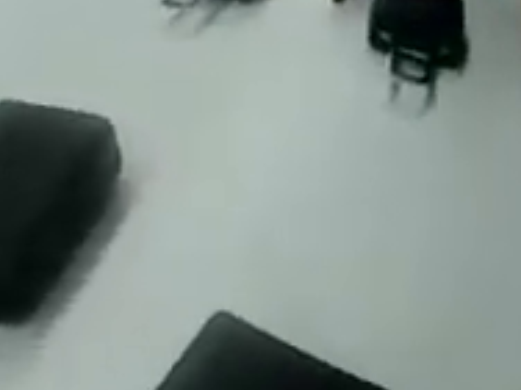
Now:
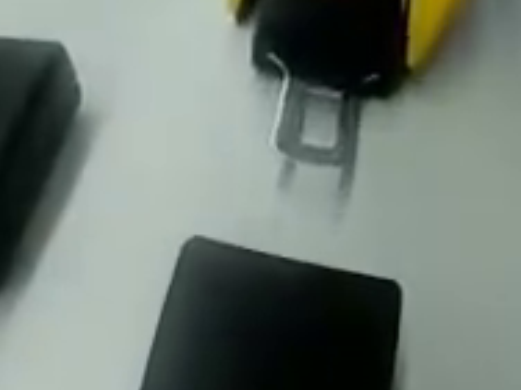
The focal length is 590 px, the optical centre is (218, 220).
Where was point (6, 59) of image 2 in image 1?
[60, 127]
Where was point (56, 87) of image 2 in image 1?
[101, 156]
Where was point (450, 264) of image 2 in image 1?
[434, 332]
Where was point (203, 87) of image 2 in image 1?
[230, 169]
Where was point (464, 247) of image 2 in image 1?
[449, 319]
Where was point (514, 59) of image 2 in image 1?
[516, 157]
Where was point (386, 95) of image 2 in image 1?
moved
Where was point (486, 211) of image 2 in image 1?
[473, 289]
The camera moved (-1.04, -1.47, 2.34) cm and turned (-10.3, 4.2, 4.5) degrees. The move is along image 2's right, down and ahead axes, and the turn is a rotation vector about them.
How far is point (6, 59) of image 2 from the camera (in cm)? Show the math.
In image 1: (60, 127)
Lens distortion: too large to triangulate
Depth ≈ 16.2 cm
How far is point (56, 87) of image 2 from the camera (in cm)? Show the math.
In image 1: (101, 156)
Lens distortion: too large to triangulate
Depth ≈ 16.6 cm
